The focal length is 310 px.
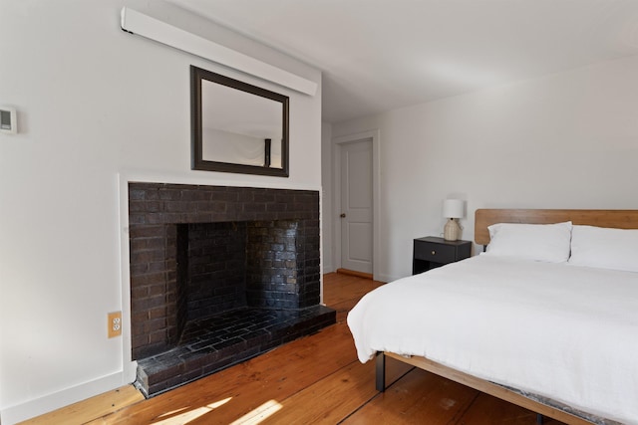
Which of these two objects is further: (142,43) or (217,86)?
(217,86)

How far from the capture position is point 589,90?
110 inches

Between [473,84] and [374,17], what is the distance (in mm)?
1687

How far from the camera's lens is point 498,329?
130 cm

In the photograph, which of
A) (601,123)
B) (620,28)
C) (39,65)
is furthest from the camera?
(601,123)

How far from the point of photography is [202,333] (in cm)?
228

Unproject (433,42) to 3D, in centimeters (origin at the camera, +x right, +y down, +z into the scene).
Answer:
(87, -131, 241)

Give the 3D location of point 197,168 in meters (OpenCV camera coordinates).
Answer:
(-0.81, -0.29, 2.10)

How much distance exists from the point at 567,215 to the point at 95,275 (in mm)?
3632

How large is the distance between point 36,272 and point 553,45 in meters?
3.72

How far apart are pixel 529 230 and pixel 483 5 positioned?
5.92ft

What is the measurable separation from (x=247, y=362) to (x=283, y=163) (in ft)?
5.01

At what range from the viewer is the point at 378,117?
428 cm

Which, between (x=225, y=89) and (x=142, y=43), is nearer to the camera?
(x=142, y=43)

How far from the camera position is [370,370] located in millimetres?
2008

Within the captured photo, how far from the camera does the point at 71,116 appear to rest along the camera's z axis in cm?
165

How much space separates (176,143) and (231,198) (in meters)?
0.51

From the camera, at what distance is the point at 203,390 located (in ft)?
5.90

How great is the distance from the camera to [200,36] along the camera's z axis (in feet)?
6.93

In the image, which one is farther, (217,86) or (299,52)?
(299,52)

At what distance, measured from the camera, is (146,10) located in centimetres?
188

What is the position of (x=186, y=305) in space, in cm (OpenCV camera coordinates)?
(-107, 75, 256)

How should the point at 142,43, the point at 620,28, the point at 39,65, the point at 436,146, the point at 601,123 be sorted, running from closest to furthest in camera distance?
the point at 39,65 → the point at 142,43 → the point at 620,28 → the point at 601,123 → the point at 436,146
